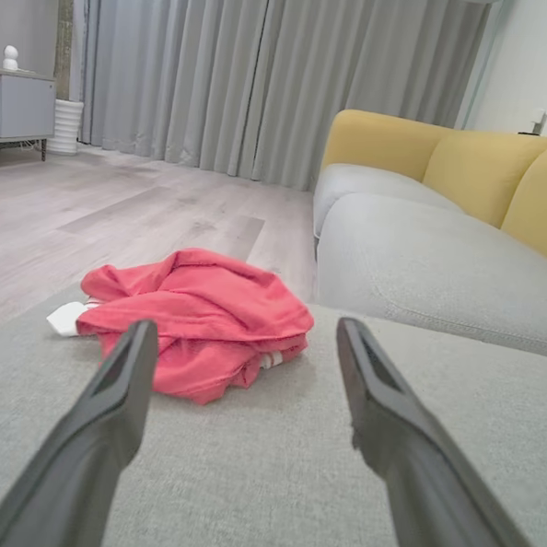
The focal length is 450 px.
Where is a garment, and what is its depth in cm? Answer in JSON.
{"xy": [199, 319], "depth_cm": 31.2}
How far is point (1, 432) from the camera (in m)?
0.250
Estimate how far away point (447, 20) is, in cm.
308.8
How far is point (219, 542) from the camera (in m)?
0.206
